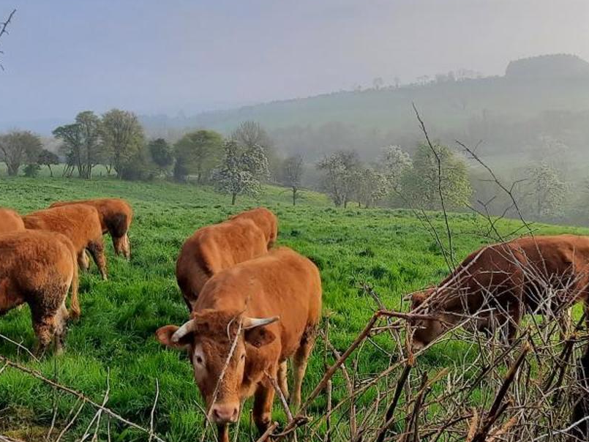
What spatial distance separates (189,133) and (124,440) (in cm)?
5934

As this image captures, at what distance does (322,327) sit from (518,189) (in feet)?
213

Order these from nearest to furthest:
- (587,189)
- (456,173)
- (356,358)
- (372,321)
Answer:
(372,321) → (356,358) → (456,173) → (587,189)

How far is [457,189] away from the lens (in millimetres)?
51134

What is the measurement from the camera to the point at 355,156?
64.3 metres

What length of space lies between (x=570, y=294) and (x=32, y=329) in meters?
6.81

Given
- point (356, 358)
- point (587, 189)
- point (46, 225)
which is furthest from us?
point (587, 189)

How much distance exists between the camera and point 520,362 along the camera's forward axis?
1691mm

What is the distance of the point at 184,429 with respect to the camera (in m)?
4.81

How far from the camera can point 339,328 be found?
297 inches

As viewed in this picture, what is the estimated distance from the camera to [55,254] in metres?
7.15

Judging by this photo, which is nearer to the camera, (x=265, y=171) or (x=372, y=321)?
(x=372, y=321)

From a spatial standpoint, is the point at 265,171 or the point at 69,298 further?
the point at 265,171

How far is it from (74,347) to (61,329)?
12.4 inches

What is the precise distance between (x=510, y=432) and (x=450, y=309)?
5003mm

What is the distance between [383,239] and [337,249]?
324 cm

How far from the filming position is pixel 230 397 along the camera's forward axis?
13.6 ft

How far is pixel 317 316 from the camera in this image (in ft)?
21.3

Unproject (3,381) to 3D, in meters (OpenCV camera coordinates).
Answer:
(-2.95, 1.62, 5.48)

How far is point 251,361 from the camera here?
4584mm

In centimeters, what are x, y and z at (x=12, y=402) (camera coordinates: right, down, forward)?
(-271, 174, 521)

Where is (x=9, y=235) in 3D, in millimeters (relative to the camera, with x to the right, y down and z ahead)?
(-3749, 190, 7105)

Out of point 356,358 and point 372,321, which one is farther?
point 356,358
